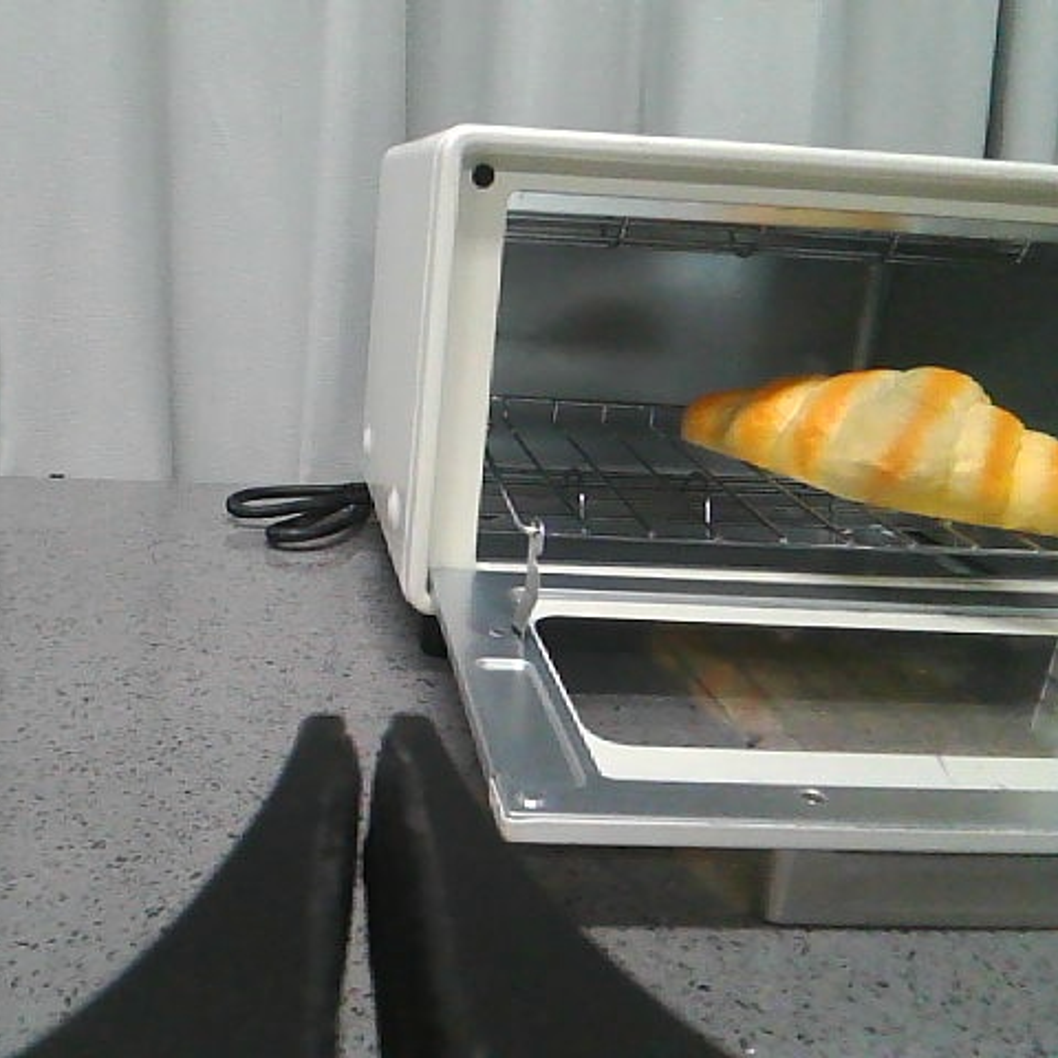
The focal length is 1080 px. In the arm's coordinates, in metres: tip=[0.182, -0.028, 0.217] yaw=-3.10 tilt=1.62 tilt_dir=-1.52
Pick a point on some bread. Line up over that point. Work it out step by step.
Bread: pixel (915, 439)
Going straight down, the gripper lands: below the picture
Gap right in the picture ≈ 0.205 m
Gap up in the picture ≈ 0.285 m
Picture right, in the arm's axes = (cos(yaw), sin(yaw)) = (cos(-3.10), sin(-3.10)) = (-0.999, -0.042)
Picture up, in the arm's axes = (-sin(yaw), cos(yaw)) = (0.042, -0.999)
Move = gap right × picture right + gap up × picture up = 0.205 × (-0.999, -0.042) + 0.285 × (0.042, -0.999) = (-0.193, -0.293) m
New position = tip + move = (0.182, -0.028) + (-0.193, -0.293) = (-0.011, -0.321) m
Length of the move = √((-0.193)² + (-0.293)²) = 0.351 m
Lined up before moving (within 0.02 m)? 0.351 ≥ 0.02, so no
